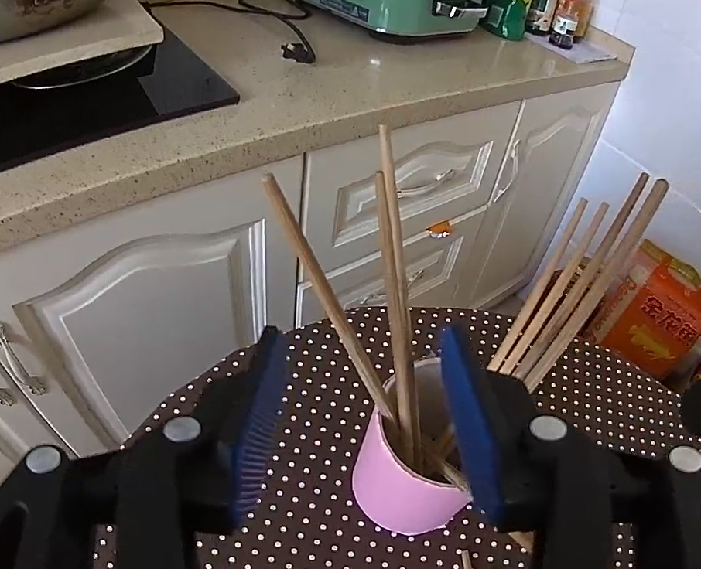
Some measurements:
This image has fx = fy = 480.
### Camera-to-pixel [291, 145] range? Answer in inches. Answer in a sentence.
Relative to the camera, pixel [291, 145] sits at a depth of 18 in.

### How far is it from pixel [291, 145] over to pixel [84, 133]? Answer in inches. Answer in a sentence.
As the crow flies, pixel [291, 145] to pixel [84, 133] is 9 in.

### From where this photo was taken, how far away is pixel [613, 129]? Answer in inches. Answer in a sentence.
From the viewpoint of this photo, pixel [613, 129] is 37 in away.

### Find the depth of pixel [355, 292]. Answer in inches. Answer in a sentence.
From the lens, pixel [355, 292] is about 30 in away.

